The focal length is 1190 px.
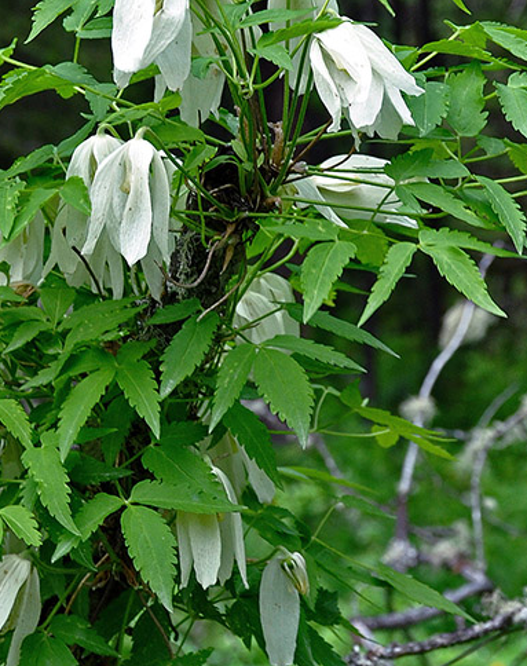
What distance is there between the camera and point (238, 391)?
3.09 feet

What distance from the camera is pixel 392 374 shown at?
37.6 feet

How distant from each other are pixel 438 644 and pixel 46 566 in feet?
1.78

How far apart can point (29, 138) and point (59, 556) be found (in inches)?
302

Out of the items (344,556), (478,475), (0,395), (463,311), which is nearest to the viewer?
(0,395)

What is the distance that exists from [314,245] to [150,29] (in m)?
0.22

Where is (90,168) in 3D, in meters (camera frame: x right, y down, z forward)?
(-0.15, -0.14, 1.02)

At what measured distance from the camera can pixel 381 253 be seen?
105cm

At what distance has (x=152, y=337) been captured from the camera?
1100mm

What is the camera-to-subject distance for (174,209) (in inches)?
42.2

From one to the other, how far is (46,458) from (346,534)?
6.36m

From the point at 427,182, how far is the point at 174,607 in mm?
452

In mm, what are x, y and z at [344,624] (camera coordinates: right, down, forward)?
(78, 279, 1129)

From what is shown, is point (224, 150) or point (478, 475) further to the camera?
point (478, 475)

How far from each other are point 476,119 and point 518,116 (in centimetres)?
3

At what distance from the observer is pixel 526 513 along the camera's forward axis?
25.5ft

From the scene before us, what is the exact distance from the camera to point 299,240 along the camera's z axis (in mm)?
1027

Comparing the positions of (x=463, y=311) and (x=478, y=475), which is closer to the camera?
(x=478, y=475)

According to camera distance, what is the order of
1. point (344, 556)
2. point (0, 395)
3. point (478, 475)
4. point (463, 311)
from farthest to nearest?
point (463, 311) > point (478, 475) > point (344, 556) > point (0, 395)

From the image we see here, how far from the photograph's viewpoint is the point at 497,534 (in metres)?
7.25

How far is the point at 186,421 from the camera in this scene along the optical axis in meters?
1.08

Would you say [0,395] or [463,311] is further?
[463,311]

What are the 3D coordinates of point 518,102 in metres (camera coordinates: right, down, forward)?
(0.21, -0.19, 1.03)
